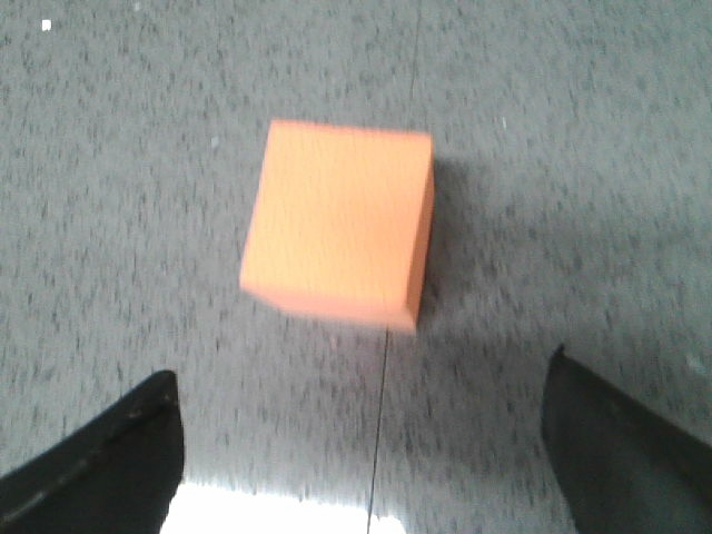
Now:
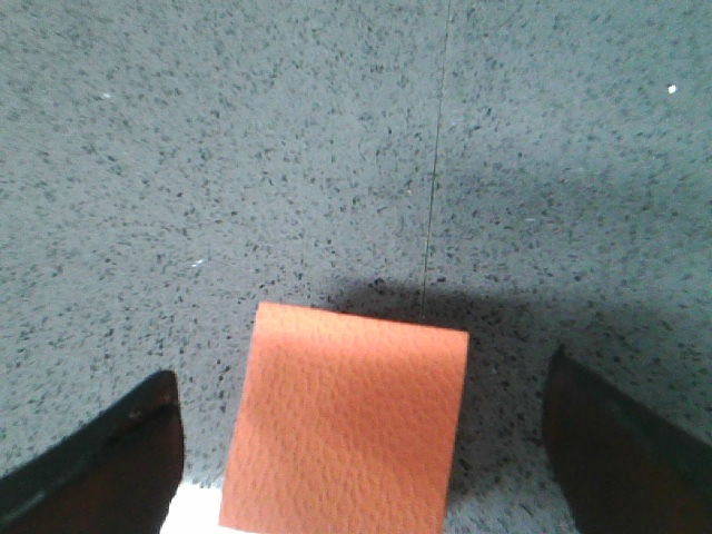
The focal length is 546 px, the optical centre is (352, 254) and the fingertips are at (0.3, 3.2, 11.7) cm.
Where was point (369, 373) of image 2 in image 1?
[356, 171]
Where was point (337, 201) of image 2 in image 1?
[333, 89]
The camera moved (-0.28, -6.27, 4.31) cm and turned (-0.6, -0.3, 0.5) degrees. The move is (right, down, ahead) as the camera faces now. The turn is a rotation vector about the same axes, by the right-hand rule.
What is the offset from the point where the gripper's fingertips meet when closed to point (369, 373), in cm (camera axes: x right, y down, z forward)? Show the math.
Match in image 1: (356, 171)
Lens distortion: small
Without the rotation = (356, 171) rotated by (0.6, 0.3, -0.5) degrees = (358, 165)
Parallax in y = 165 - 373 = -208 px
Pixels from centre = 165 - 254 = -89 px
Depth = (focal length * move down - pixels from centre * move ahead) / parallax = (546 * (-6.27) - (-89) * 4.31) / (-208) = (-3423.42 - (-383.59)) / (-208) = -3039.83 / (-208) = 14.6 cm
Right of the camera = (x - centre x) * depth / focal length = (369 - 352) * 14.6 / 546 = 0.5 cm
Down from the camera = (y - centre y) * depth / focal length = (373 - 254) * 14.6 / 546 = 3.2 cm
Offset = (right, down, depth) - fingertips = (0.5, 3.2, 14.6) - (0.3, 3.2, 11.7) = (0.2, 0.0, 2.9) cm
If I closed now, would that point be between the fingertips? no
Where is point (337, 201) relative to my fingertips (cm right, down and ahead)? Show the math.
Match in image 1: (333, 89)
Lens distortion: small
Without the rotation = (333, 89) rotated by (0.6, 0.3, -0.5) degrees = (334, 83)
Parallax in y = 83 - 201 = -118 px
Pixels from centre = 83 - 254 = -171 px
Depth = (focal length * move down - pixels from centre * move ahead) / parallax = (546 * (-6.27) - (-171) * 4.31) / (-118) = (-3423.42 - (-737.01)) / (-118) = -2686.41 / (-118) = 22.8 cm
Right of the camera = (x - centre x) * depth / focal length = (337 - 352) * 22.8 / 546 = -0.6 cm
Down from the camera = (y - centre y) * depth / focal length = (201 - 254) * 22.8 / 546 = -2.2 cm
Offset = (right, down, depth) - fingertips = (-0.6, -2.2, 22.8) - (0.3, 3.2, 11.7) = (-0.9, -5.4, 11.1) cm
If I closed now, would that point be between the fingertips? no
